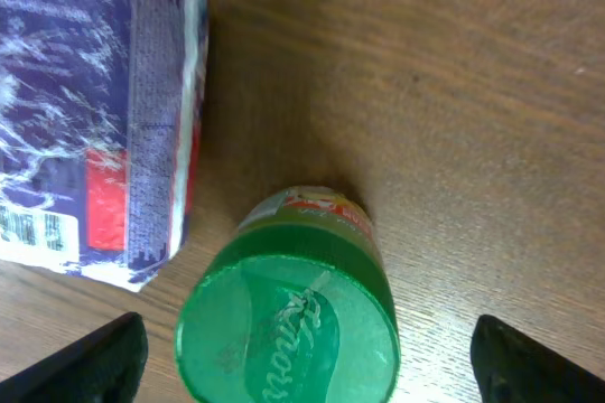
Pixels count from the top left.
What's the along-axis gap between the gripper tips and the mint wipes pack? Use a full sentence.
Looking down the gripper's axis, the fingertips are behind the mint wipes pack by 1.9 in.
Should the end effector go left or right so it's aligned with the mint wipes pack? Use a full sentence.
With respect to the fingers, the mint wipes pack is located on the left.
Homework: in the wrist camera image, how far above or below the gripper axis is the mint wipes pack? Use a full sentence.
To bring the jaws onto the mint wipes pack vertically in the wrist view, the gripper should travel 2.4 in up.
